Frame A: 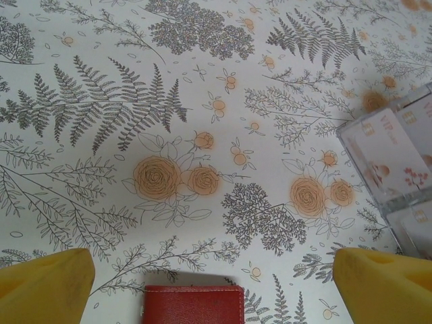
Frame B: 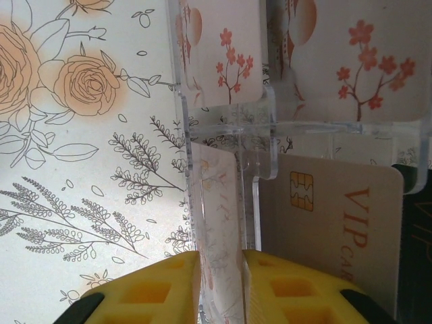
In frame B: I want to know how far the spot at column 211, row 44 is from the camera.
0.089m
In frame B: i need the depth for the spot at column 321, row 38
0.069m
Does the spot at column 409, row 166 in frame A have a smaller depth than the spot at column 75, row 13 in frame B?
no
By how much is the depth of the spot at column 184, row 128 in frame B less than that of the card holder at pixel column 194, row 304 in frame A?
0.070m
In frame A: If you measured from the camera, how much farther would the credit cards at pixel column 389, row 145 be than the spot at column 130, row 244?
0.061m
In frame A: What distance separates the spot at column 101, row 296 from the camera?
0.187m
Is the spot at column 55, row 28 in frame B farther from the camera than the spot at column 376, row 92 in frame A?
no
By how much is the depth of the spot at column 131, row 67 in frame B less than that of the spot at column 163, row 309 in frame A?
0.071m
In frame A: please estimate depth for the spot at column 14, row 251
0.182m
